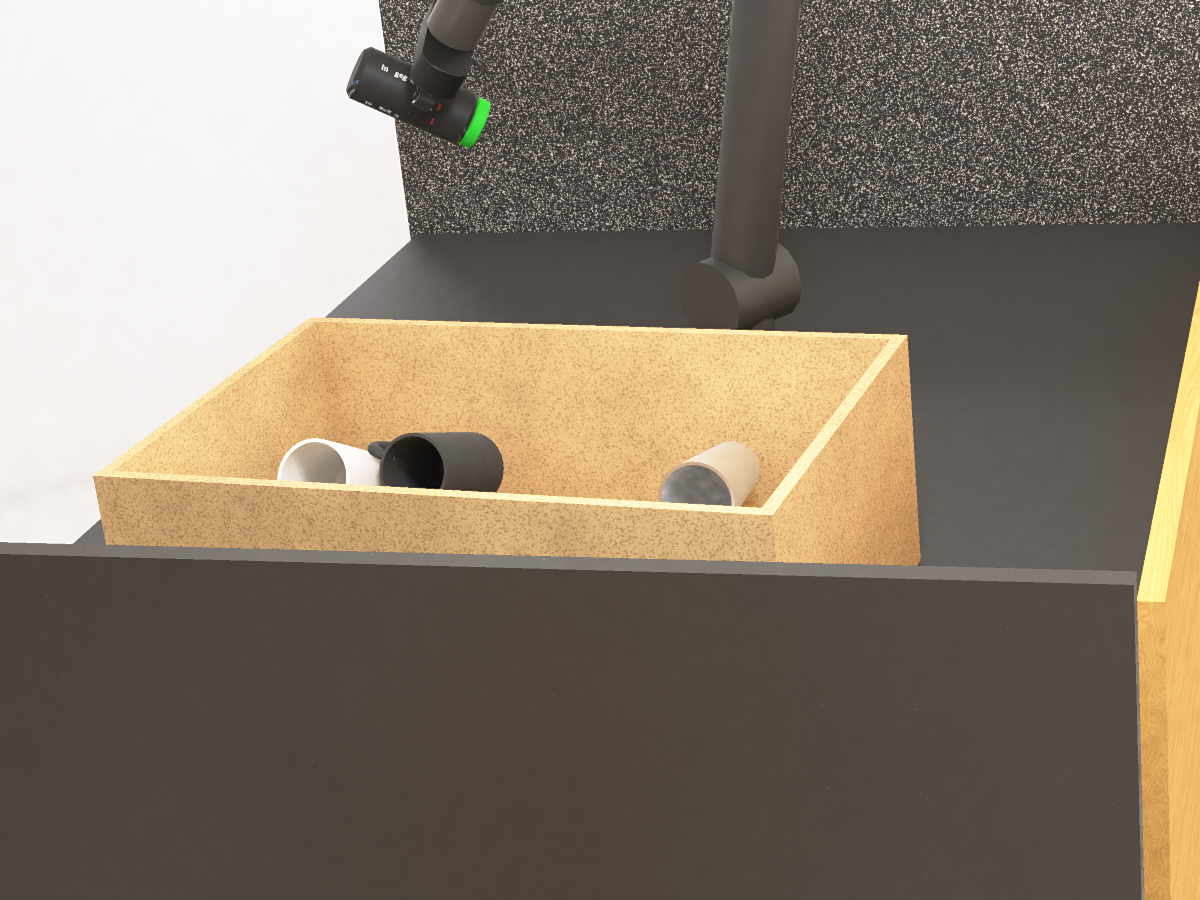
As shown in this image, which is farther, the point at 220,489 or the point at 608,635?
the point at 220,489

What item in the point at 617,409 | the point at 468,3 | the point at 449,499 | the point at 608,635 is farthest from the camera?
the point at 468,3

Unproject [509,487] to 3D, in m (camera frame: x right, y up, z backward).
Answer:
(-0.088, -0.036, -2.424)

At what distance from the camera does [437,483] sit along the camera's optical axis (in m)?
2.323

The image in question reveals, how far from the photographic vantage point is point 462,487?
7.356 feet

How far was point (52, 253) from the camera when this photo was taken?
180.84 inches

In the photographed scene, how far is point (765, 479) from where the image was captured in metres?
2.318

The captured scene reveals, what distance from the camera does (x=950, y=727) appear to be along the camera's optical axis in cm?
163.2

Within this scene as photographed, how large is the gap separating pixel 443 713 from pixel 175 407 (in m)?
3.143

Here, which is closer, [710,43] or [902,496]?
[902,496]

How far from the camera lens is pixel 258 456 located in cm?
234.0

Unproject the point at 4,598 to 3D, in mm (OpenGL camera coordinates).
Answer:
(-430, -107, -1806)

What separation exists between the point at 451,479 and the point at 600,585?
1.875 feet

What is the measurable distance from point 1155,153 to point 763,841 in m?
1.672

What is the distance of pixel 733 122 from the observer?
239.2 centimetres

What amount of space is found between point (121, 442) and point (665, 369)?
8.647 ft

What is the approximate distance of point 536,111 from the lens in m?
3.345
